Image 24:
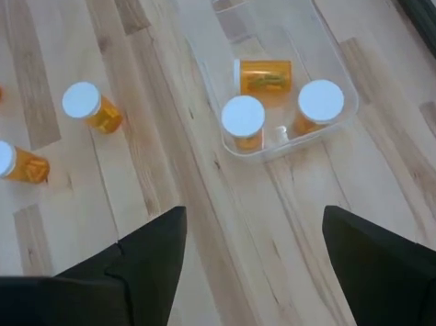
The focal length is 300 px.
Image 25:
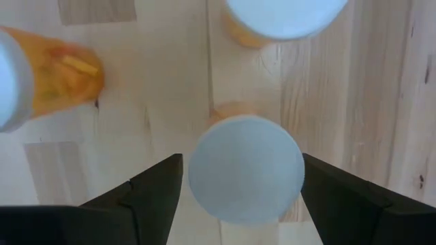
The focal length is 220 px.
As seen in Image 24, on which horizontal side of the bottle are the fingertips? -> right
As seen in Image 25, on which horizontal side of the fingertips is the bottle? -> left
